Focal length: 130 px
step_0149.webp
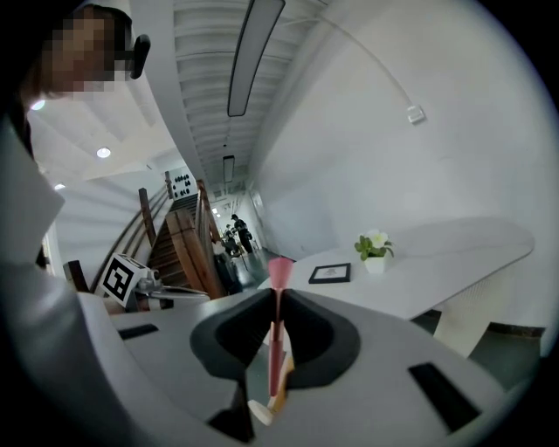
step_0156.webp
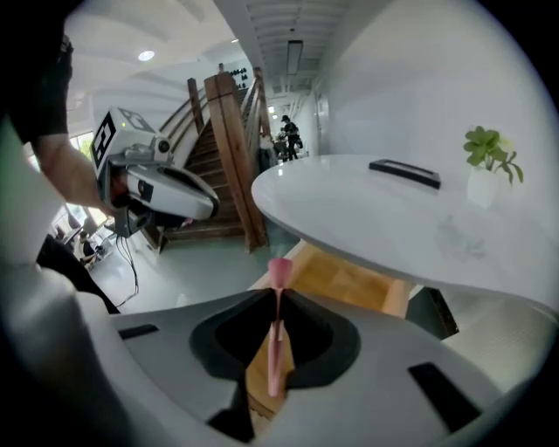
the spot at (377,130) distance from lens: 0.97 m
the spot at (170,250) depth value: 1.17 m
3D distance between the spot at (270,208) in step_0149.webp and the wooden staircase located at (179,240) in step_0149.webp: 2.16 m
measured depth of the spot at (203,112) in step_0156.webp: 2.09 m
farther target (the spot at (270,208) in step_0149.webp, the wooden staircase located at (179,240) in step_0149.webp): The spot at (270,208) in step_0149.webp
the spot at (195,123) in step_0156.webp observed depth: 1.93 m
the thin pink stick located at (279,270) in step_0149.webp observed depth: 0.12 m
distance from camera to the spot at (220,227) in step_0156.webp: 1.21 m
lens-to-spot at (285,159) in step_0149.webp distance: 1.71 m
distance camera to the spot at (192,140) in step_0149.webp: 1.42 m
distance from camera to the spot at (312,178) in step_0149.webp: 1.37 m
